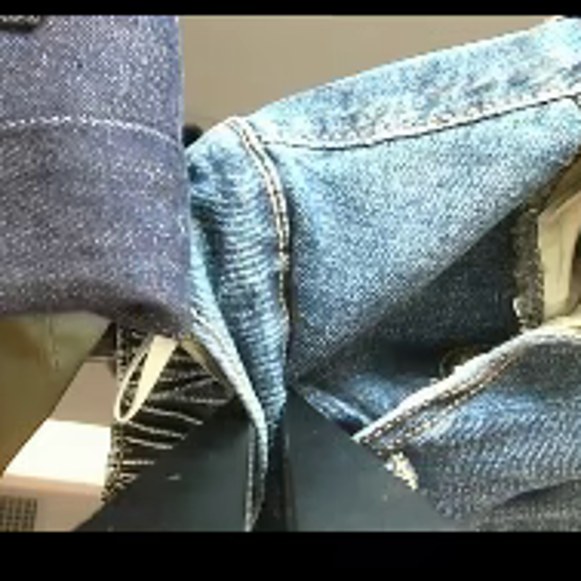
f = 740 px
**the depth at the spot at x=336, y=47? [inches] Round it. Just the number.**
9

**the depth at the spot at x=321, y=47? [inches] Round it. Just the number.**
9

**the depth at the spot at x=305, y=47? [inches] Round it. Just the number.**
9

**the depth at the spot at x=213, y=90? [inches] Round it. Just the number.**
9

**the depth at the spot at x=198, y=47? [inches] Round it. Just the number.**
9

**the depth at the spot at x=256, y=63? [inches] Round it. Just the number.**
9

